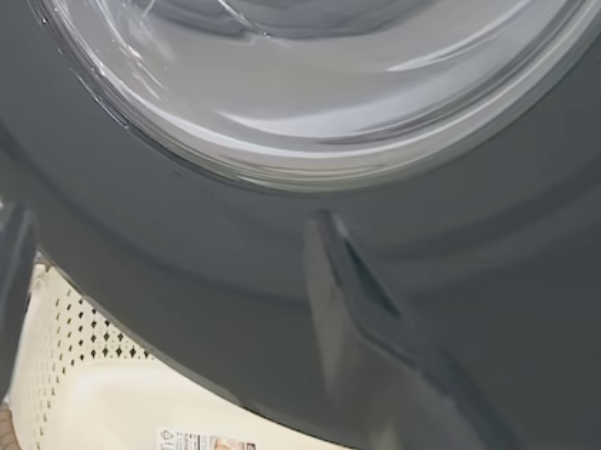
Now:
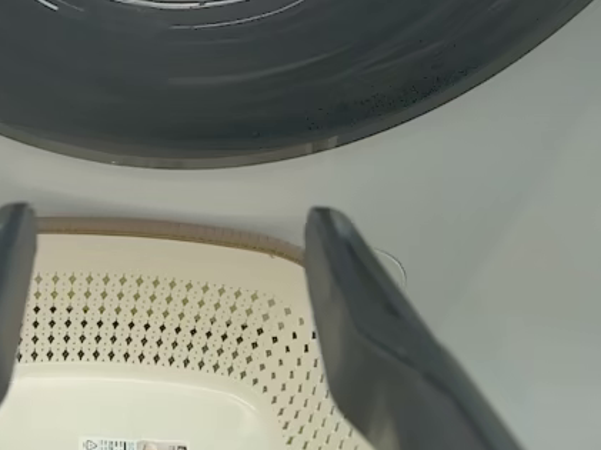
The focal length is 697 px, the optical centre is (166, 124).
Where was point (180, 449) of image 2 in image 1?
[249, 445]
